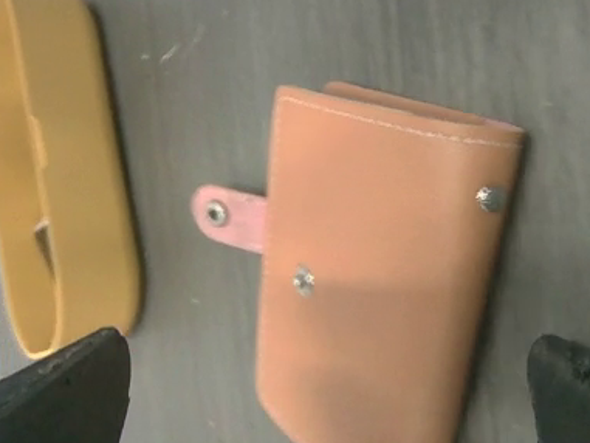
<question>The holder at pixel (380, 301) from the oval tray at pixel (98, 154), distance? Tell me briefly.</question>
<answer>20.5cm or so.</answer>
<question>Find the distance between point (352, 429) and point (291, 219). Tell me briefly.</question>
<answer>Around 6.1cm, point to point.</answer>
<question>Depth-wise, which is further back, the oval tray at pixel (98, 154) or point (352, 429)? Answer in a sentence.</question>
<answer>The more distant is the oval tray at pixel (98, 154).</answer>
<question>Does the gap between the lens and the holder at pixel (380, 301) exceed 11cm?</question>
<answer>Yes</answer>
